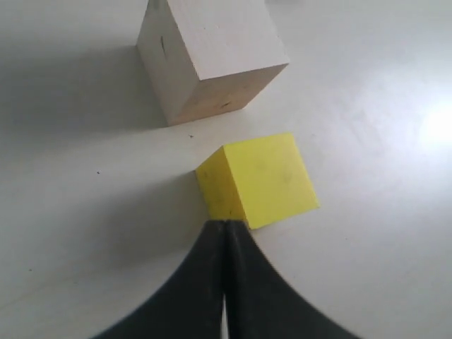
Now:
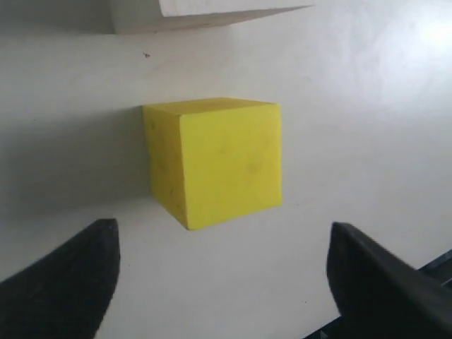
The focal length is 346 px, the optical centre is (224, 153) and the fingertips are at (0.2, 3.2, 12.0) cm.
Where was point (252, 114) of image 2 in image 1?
[273, 139]
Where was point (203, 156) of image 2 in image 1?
[247, 171]
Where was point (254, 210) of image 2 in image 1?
[299, 212]
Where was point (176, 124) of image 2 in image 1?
[221, 153]
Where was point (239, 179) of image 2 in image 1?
[279, 188]
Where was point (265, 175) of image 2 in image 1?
[298, 183]
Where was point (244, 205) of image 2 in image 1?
[289, 208]
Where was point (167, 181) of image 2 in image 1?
[226, 208]
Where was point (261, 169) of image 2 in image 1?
[292, 179]
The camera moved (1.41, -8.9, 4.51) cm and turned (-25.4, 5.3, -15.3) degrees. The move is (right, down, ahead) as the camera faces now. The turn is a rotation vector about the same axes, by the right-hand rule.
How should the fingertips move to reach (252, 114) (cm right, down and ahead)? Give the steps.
Match in image 1: (273, 139)
Lens distortion: small
Without the rotation = (273, 139) rotated by (25.4, -5.3, 15.3) degrees = (269, -14)
Disparity in y = -14 - 114 = -128 px
Pixels from centre = -14 - 153 = -167 px
Depth = (focal length * move down - pixels from centre * move ahead) / disparity = (346 * (-8.9) - (-167) * 4.51) / (-128) = (-3079.4 - (-753.17)) / (-128) = -2326.23 / (-128) = 18.2 cm
Right of the camera = (x - centre x) * depth / focal length = (252 - 224) * 18.2 / 346 = 1.5 cm
Down from the camera = (y - centre y) * depth / focal length = (114 - 153) * 18.2 / 346 = -2.1 cm
Offset = (right, down, depth) - fingertips = (1.5, -2.1, 18.2) - (0.2, 3.2, 12.0) = (1.3, -5.3, 6.2) cm
If I closed now, would that point be between the fingertips? no
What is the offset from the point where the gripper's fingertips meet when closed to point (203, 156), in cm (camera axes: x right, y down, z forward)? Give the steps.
Match in image 1: (247, 171)
Lens distortion: small
Without the rotation = (247, 171) rotated by (25.4, -5.3, 15.3) degrees = (231, 14)
Disparity in y = 14 - 156 = -142 px
Pixels from centre = 14 - 153 = -139 px
Depth = (focal length * move down - pixels from centre * move ahead) / disparity = (346 * (-8.9) - (-139) * 4.51) / (-142) = (-3079.4 - (-626.89)) / (-142) = -2452.51 / (-142) = 17.3 cm
Right of the camera = (x - centre x) * depth / focal length = (203 - 224) * 17.3 / 346 = -1.1 cm
Down from the camera = (y - centre y) * depth / focal length = (156 - 153) * 17.3 / 346 = 0.2 cm
Offset = (right, down, depth) - fingertips = (-1.1, 0.2, 17.3) - (0.2, 3.2, 12.0) = (-1.3, -3.0, 5.3) cm
If I closed now, would that point be between the fingertips? no
